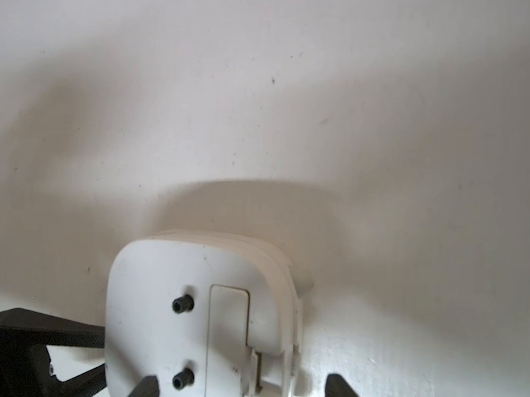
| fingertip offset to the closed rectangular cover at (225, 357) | left: 0 centimeters, then up: 0 centimeters, then forward: 1 centimeter |
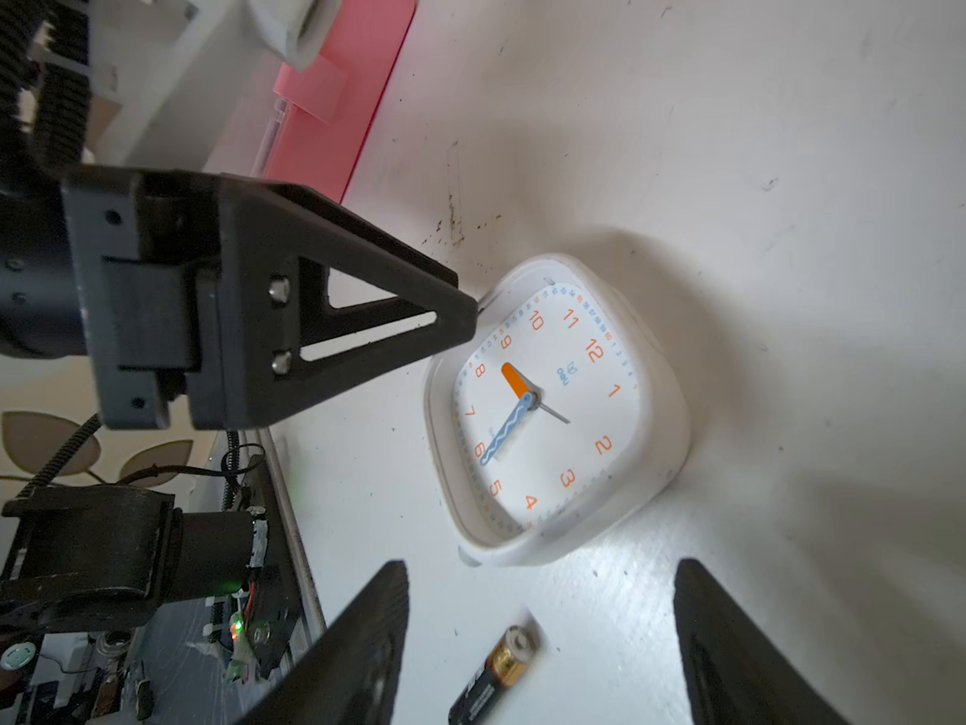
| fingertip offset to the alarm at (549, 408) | right: 1 centimeter, then up: 1 centimeter, then forward: 6 centimeters |
